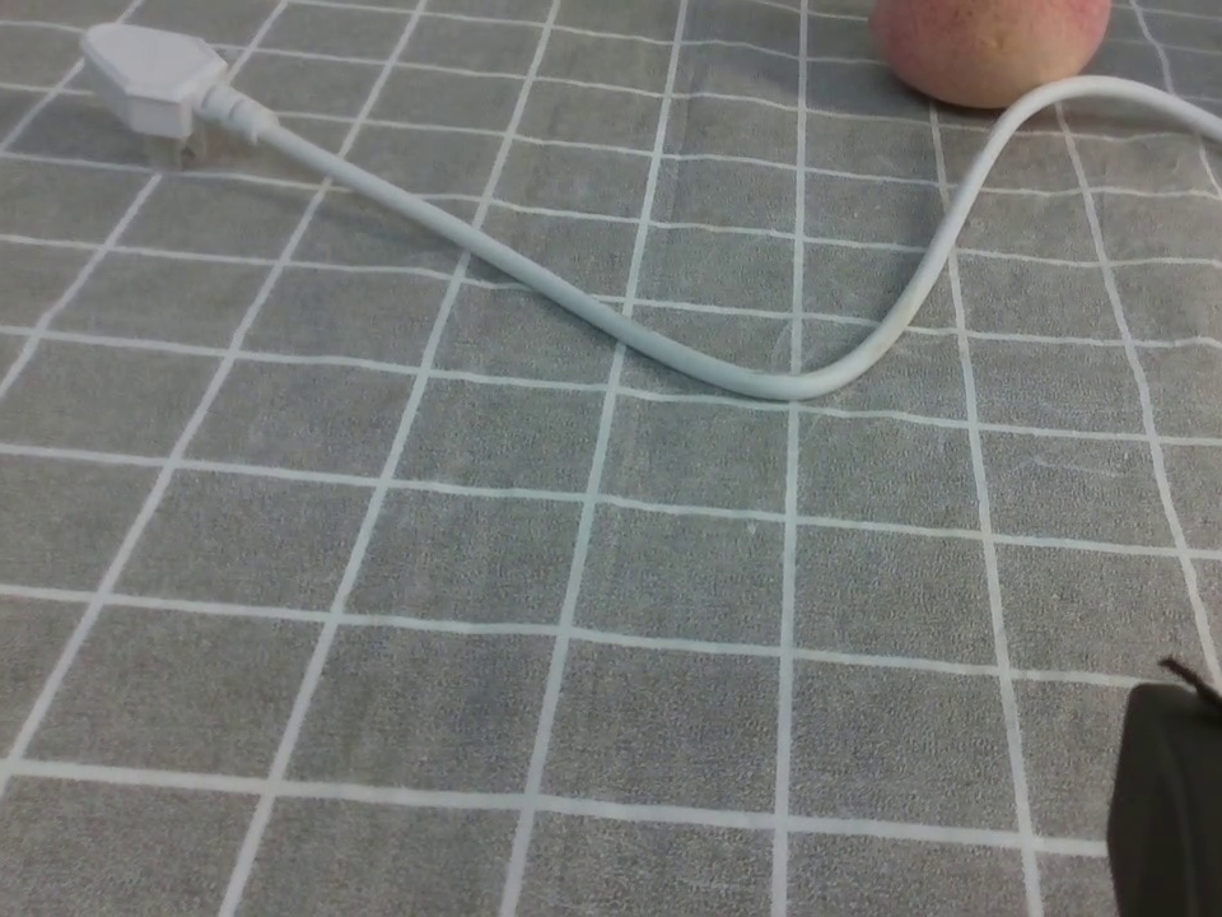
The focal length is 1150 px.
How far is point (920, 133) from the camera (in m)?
0.41
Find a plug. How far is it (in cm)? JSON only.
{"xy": [153, 68], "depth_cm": 32.2}
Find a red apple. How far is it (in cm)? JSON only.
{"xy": [974, 49], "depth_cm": 38.6}
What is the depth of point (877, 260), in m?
0.35
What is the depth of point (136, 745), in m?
0.22
